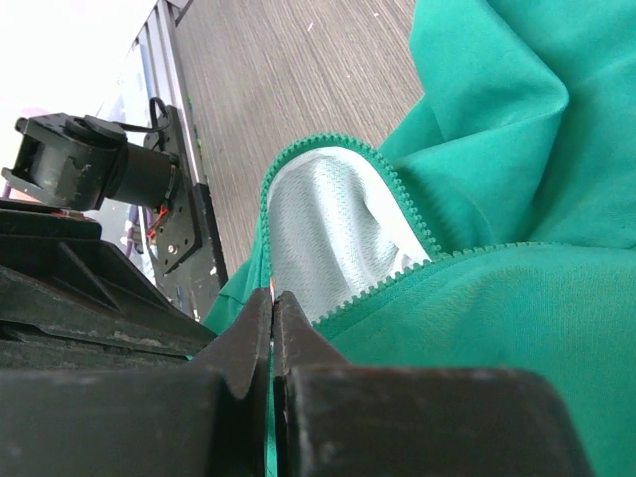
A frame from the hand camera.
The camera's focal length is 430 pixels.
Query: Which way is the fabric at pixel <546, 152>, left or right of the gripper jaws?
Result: right
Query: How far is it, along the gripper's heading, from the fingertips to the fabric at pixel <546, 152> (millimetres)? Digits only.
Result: 43
